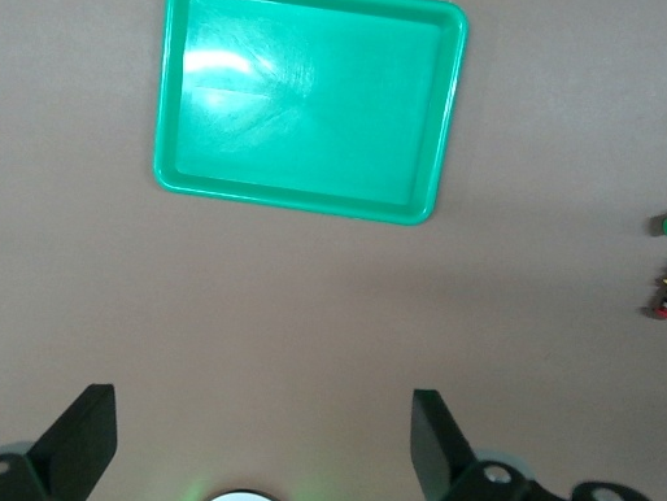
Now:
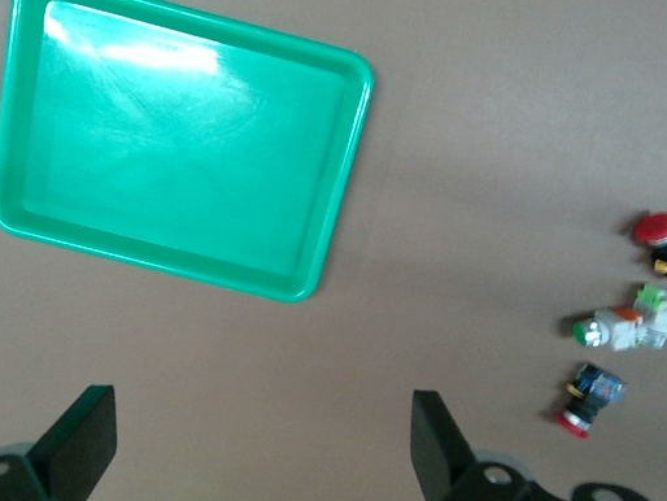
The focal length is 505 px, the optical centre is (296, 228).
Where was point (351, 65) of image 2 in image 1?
[447, 14]
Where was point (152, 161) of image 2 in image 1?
[283, 118]
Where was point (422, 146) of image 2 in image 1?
[511, 77]
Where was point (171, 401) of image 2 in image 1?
[310, 330]
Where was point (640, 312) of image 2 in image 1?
out of view
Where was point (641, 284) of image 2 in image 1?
out of view
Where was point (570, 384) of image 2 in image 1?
[666, 279]
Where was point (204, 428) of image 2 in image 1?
[340, 352]
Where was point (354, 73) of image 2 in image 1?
[450, 20]
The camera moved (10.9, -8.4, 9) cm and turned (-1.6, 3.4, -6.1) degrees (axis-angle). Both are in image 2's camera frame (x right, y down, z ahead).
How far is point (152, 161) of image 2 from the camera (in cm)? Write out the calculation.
Match in image 1: (283, 118)
Lens distortion: small
Without the rotation = (283, 118) rotated by (1.6, -3.4, 6.1) degrees = (265, 100)
Shift in x = 265 − 152 = 113 px
Pixels from centre = 265 − 296 = -31 px
Depth = (focal length × move right − pixels from centre × move ahead) / shift = (505 × 10.9 − (-31) × 9) / 113 = (5504.5 − (-279)) / 113 = 5783.5 / 113 = 51.2 cm
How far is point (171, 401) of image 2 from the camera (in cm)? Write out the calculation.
Match in image 1: (310, 330)
Lens distortion: small
Without the rotation = (310, 330) rotated by (1.6, -3.4, 6.1) degrees = (270, 315)
Shift in x = 270 − 171 = 99 px
Pixels from centre = 270 − 296 = -26 px
Depth = (focal length × move right − pixels from centre × move ahead) / shift = (505 × 10.9 − (-26) × 9) / 99 = (5504.5 − (-234)) / 99 = 5738.5 / 99 = 58.0 cm
